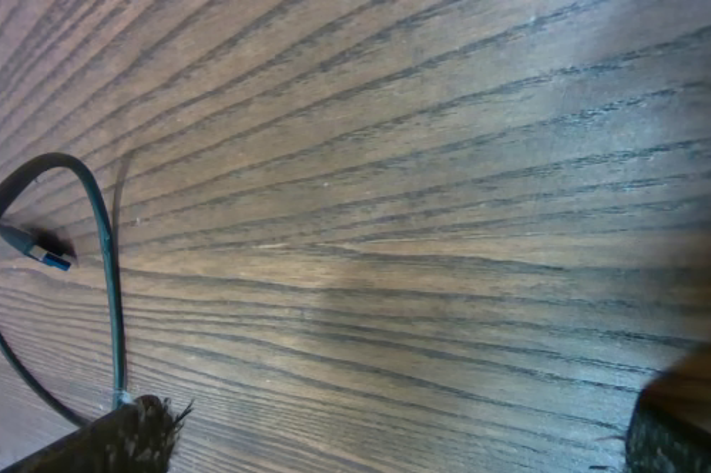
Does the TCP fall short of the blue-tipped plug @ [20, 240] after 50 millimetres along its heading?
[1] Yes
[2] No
1
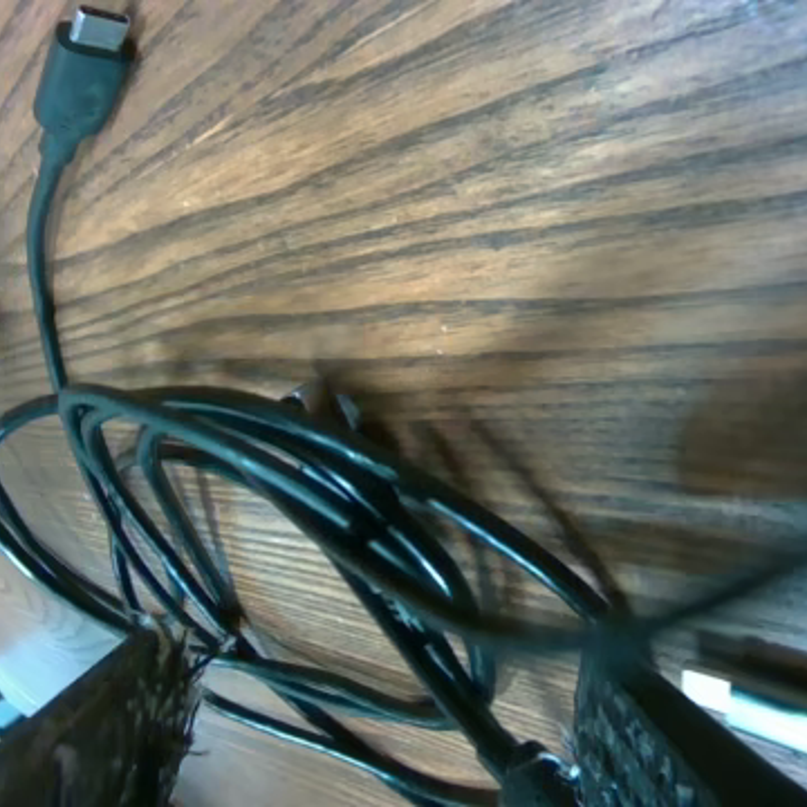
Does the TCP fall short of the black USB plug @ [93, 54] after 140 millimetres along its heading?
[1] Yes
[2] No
2
